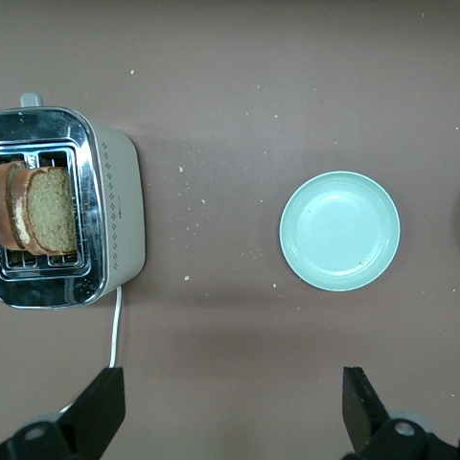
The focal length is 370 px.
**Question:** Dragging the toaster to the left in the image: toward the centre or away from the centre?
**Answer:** Away from the centre.

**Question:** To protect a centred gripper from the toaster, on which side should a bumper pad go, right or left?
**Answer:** Left.

